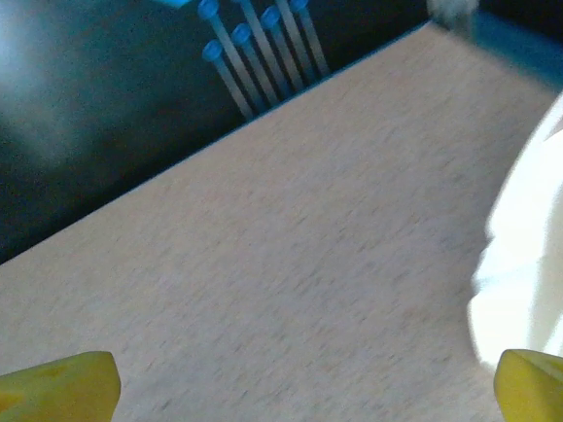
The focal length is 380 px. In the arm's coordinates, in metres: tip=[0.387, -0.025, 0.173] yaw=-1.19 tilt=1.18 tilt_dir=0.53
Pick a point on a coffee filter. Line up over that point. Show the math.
Coffee filter: at (558, 230)
Going straight down, the gripper lands: below the picture
Error right in the picture ≈ 0.088 m
Error up in the picture ≈ 0.064 m
Picture right, in the arm's axes = (cos(yaw), sin(yaw)) = (cos(-1.19), sin(-1.19)) = (0.372, -0.928)
Picture up, in the arm's axes = (-sin(yaw), cos(yaw)) = (0.928, 0.372)
Move = error right * picture right + error up * picture up = 0.088 * (0.372, -0.928) + 0.064 * (0.928, 0.372) = (0.092, -0.058) m
Target = tip + move = (0.387, -0.025) + (0.092, -0.058) = (0.479, -0.083) m
Length of the move = sqrt(0.092^2 + (-0.058)^2) = 0.109 m
Lined up before moving (within 0.02 m)? 0.109 >= 0.02, so no
